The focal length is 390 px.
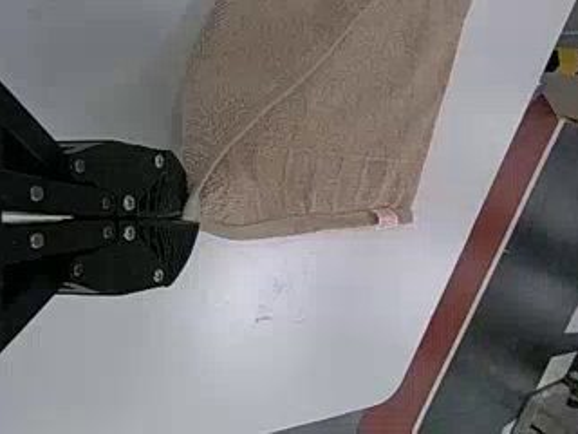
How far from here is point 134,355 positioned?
11.82 inches

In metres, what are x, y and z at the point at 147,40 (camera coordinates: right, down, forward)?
(-0.083, -0.104, 0.239)

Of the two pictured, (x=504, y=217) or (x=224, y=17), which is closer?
(x=224, y=17)

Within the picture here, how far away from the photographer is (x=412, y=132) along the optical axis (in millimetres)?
374

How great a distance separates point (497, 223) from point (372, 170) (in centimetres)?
257.9

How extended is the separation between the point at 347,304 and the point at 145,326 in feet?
0.712

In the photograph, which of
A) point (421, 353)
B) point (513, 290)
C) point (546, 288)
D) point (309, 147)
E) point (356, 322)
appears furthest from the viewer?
point (546, 288)

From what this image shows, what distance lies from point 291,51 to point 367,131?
0.338ft

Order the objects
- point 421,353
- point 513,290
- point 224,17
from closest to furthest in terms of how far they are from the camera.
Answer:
point 224,17 < point 421,353 < point 513,290

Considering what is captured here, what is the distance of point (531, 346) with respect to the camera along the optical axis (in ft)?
14.430

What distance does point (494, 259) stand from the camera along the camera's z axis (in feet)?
8.974

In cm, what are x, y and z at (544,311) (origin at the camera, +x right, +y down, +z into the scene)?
(293.3, 109.2, 420.9)

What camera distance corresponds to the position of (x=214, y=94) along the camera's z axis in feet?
0.860

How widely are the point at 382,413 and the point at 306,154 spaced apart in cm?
261.0

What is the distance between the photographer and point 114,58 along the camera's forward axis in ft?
0.764

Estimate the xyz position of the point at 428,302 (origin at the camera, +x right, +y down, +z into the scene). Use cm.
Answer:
(20.0, 12.3, 54.2)

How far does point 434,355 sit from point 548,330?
302.2cm

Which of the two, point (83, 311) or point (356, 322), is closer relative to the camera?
point (83, 311)

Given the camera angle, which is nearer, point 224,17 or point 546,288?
point 224,17

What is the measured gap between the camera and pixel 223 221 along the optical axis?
0.289 meters

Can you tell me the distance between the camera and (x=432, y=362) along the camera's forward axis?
8.868 feet

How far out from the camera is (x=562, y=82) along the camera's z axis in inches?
80.61

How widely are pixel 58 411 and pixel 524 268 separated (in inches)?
146.52
